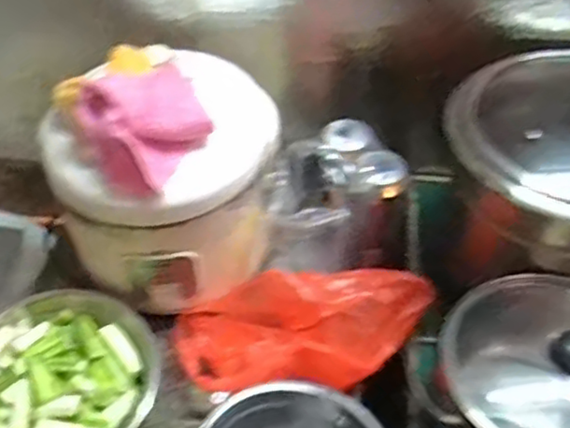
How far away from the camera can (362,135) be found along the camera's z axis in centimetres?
86.6

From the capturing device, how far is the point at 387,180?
2.619 feet

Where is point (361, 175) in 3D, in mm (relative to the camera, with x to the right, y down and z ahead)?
(87, -43, 797)

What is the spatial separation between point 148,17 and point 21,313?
43.5cm

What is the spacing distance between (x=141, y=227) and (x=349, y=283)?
0.820 feet

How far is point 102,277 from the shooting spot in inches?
31.00

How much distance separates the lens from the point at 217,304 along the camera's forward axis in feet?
2.734

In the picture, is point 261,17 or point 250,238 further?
point 261,17

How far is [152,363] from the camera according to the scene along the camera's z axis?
74.3 cm

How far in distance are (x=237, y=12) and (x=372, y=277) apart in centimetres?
39.6

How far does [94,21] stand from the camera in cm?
95.3

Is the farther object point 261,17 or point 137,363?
point 261,17

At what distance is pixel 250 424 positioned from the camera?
0.612 meters

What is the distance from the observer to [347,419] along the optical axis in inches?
24.80

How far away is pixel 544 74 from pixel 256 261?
0.392 metres

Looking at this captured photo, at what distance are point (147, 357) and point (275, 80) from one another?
1.788ft

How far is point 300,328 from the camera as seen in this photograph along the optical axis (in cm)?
80.9

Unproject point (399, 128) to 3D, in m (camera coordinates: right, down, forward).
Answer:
(0.169, -0.125, 1.044)

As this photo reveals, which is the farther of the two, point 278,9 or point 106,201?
point 278,9

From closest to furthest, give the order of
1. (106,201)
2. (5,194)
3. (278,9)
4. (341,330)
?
1. (106,201)
2. (341,330)
3. (278,9)
4. (5,194)

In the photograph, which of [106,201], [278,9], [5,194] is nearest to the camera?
[106,201]

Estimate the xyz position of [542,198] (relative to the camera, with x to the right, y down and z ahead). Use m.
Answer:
(0.248, -0.012, 0.678)

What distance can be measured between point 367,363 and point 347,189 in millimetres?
202
